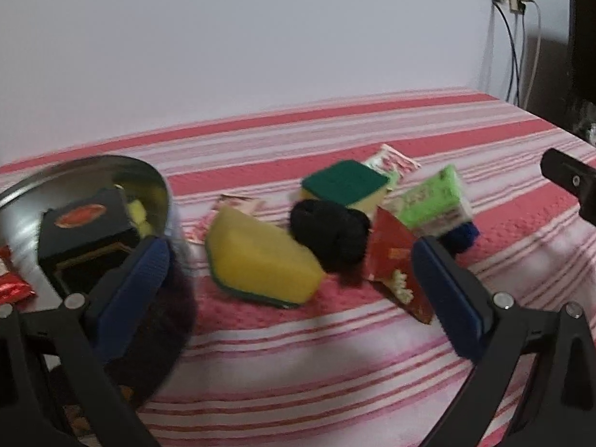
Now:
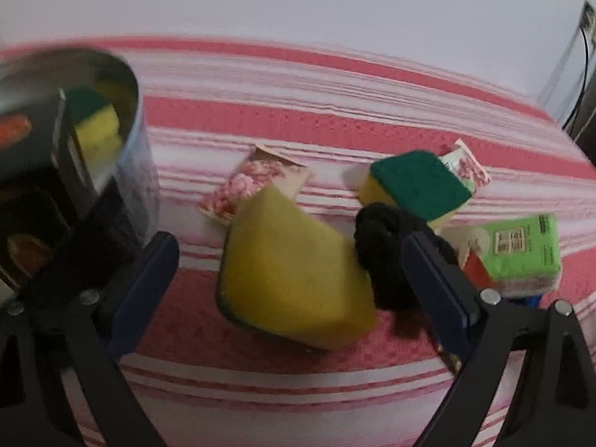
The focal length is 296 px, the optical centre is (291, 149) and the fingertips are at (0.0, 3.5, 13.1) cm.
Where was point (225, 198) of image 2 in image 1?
[203, 228]
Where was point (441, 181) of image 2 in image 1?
[359, 177]
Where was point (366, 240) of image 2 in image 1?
[296, 221]
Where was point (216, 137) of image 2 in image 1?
[192, 196]
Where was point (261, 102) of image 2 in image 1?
[222, 165]
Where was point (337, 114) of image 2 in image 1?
[281, 158]
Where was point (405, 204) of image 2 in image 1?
[328, 198]
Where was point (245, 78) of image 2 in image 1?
[208, 151]
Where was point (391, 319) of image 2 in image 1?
[338, 279]
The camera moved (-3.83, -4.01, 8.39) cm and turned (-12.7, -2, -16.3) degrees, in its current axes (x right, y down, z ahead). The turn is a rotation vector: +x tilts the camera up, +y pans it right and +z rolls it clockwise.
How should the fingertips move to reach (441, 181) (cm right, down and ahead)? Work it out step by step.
Same point in image 1: (359, 177)
Lens distortion: too large to triangulate
Depth: about 20.0 cm
Right of the camera: about 11.2 cm
Down from the camera: about 2.3 cm
From the fingertips = (right, down, depth) - fingertips = (11.2, 2.3, 20.0) - (0.0, 3.5, 13.1) = (11.2, -1.2, 6.9) cm
Between the fingers? no
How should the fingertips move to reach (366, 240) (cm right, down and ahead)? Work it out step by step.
Same point in image 1: (296, 221)
Lens distortion: small
Corrected for the turn = (296, 221) rotated by (12.7, 2, 16.3) degrees = (295, 155)
Disparity in y = 155 - 240 = -85 px
Pixels from centre = 155 - 149 = 6 px
Depth = (focal length * move down - pixels from centre * move ahead) / disparity = (296 * (-4.01) - 6 * 8.39) / (-85) = (-1186.96 - 50.34) / (-85) = -1237.3 / (-85) = 14.6 cm
Right of the camera: about 4.0 cm
Down from the camera: about 4.7 cm
From the fingertips = (right, down, depth) - fingertips = (4.0, 4.7, 14.6) - (0.0, 3.5, 13.1) = (4.0, 1.2, 1.5) cm
Between the fingers? maybe
